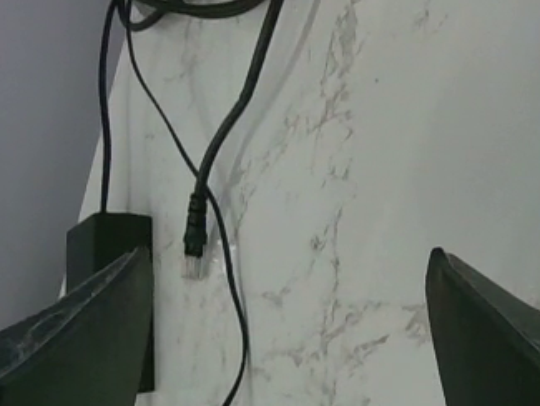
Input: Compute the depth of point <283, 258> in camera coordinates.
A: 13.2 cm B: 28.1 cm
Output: B: 28.1 cm
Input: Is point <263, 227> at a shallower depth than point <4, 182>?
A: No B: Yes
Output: B: Yes
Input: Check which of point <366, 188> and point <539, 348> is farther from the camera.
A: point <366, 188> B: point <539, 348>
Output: A: point <366, 188>
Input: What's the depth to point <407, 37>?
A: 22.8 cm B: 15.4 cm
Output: A: 22.8 cm
